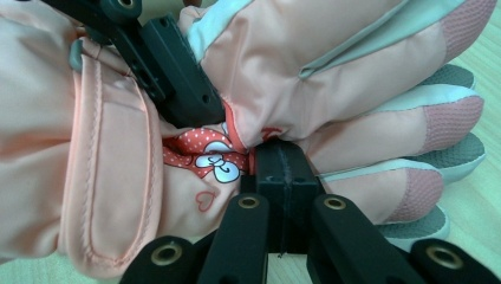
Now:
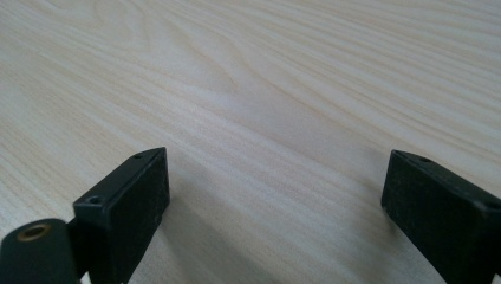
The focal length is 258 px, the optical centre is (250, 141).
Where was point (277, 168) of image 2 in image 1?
out of view
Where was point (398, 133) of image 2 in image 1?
out of view
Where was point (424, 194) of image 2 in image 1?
on the gripper
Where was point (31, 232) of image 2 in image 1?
on the gripper
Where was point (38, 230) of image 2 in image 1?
on the gripper
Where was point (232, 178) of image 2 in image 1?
out of view
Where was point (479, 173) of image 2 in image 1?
out of view
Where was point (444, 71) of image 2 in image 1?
out of view
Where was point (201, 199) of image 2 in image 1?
out of view
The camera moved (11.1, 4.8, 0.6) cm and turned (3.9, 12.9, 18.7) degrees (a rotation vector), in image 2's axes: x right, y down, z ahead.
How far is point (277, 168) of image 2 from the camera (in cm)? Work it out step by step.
In image 1: out of view, so can't triangulate
Estimated depth ≈ 10.8 cm
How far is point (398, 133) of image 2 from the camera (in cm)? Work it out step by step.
In image 1: out of view, so can't triangulate
Estimated depth ≈ 11.7 cm
